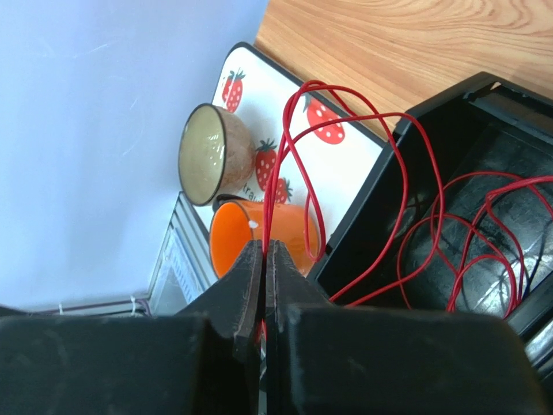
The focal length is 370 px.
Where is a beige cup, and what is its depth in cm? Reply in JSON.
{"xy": [228, 150], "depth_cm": 42.5}
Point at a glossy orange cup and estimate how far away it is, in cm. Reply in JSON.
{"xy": [236, 228], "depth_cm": 40.7}
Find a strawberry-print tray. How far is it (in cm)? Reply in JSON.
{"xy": [339, 150], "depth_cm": 36.5}
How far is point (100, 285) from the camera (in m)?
0.758
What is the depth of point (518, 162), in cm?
23.9
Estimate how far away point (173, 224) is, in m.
0.718
